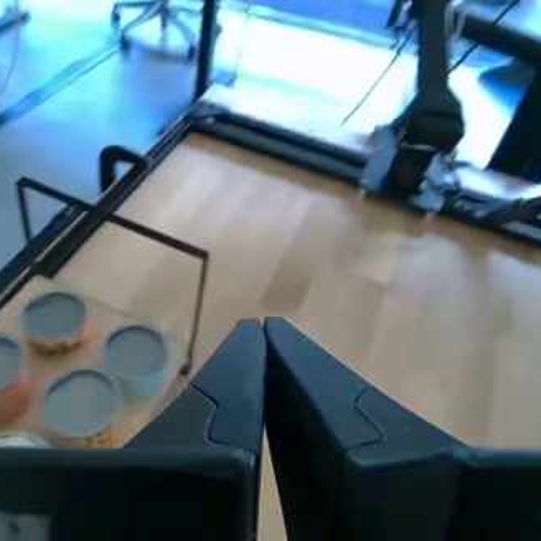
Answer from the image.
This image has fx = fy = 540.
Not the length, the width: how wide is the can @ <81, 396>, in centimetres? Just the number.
6.4

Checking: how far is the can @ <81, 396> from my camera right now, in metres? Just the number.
0.441

